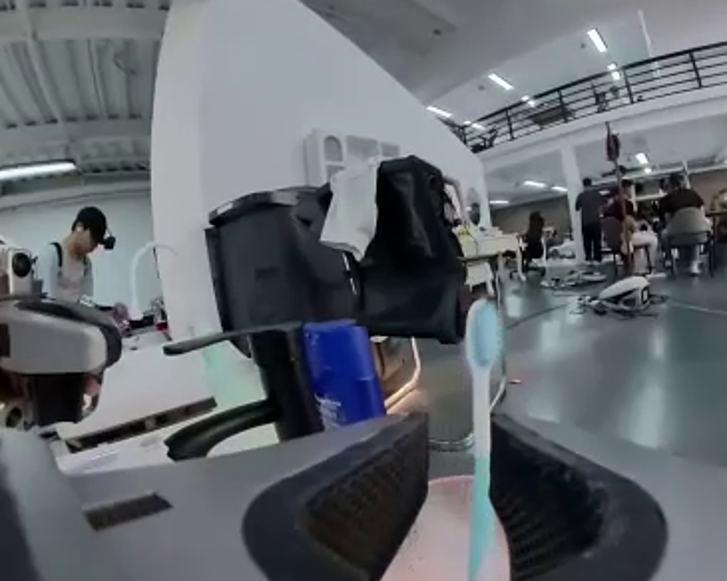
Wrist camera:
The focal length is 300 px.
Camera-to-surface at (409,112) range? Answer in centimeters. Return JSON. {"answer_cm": 339}
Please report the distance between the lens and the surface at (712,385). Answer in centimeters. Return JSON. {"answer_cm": 66}
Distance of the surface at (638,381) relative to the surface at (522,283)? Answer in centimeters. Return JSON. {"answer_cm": 323}
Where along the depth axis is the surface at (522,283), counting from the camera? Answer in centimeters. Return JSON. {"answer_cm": 392}
